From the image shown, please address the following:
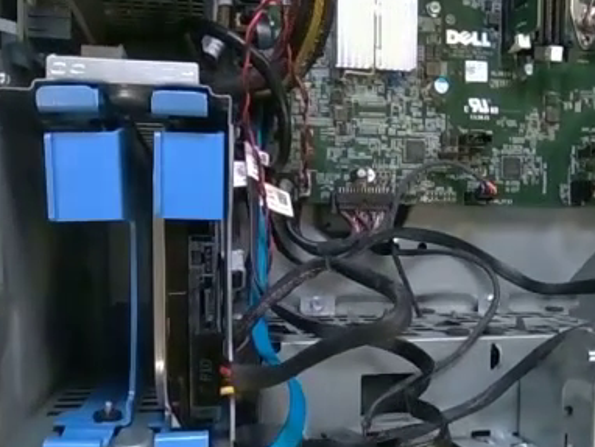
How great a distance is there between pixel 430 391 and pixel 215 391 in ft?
0.354

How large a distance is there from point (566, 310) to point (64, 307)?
26.3cm

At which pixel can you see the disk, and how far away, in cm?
(189, 302), 19.4 cm

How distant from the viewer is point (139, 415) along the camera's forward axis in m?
0.220

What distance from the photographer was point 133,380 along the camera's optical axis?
0.728 feet

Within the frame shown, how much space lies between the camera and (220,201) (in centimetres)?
19.1

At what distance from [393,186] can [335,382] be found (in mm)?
130

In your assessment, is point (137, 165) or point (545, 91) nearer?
point (137, 165)

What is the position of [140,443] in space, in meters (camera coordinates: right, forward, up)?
(-0.051, 0.196, -0.072)

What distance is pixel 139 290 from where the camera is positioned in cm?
22.6

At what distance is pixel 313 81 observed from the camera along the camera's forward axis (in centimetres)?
33.7

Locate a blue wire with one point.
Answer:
(298, 416)

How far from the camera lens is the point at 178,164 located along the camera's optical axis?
0.189 m

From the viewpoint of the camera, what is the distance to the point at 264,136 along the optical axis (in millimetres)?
290

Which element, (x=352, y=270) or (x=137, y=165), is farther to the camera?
(x=352, y=270)

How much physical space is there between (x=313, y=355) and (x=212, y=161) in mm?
67

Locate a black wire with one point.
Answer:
(343, 341)

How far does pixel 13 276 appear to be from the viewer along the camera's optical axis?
0.661 feet

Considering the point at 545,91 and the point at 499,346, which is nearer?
the point at 499,346

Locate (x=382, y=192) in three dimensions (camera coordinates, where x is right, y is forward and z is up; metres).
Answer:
(0.046, 0.340, 0.017)
